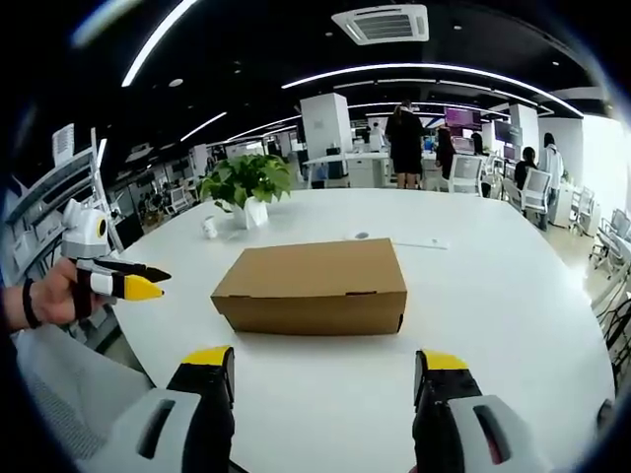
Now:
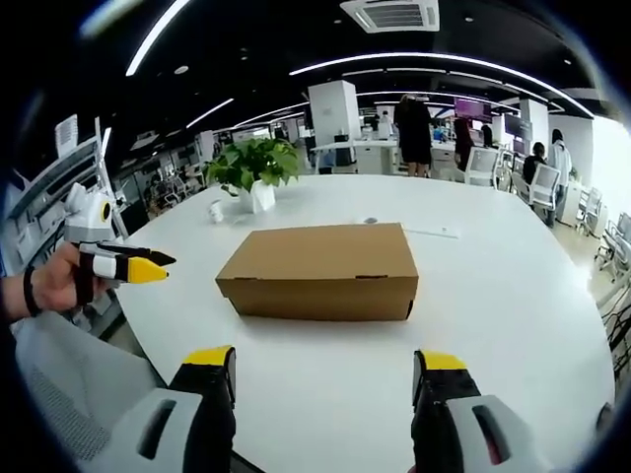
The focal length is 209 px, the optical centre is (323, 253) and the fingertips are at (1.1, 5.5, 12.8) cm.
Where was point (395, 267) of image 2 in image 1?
[384, 283]
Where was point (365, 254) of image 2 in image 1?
[355, 271]
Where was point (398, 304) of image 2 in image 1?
[389, 318]
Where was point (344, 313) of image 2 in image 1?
[336, 328]
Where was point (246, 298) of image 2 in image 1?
[241, 315]
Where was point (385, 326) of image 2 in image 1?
[376, 340]
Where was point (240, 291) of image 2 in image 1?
[234, 308]
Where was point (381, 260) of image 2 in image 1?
[370, 276]
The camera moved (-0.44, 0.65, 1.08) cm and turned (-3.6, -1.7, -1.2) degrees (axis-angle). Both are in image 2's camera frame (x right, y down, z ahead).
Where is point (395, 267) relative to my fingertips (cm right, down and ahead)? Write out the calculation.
Match in image 1: (384, 283)
Lens distortion: small
Corrected for the turn = (384, 283) rotated by (3.6, 1.7, 1.2) degrees = (390, 271)
Shift in x = 390 - 395 = -5 px, too small to triangulate
Depth: about 25.7 cm
Right of the camera: about 9.3 cm
Down from the camera: about 1.9 cm
Offset = (right, down, depth) - fingertips = (9.3, 1.9, 25.7) - (1.1, 5.5, 12.8) = (8.2, -3.6, 12.9) cm
Between the fingers? no
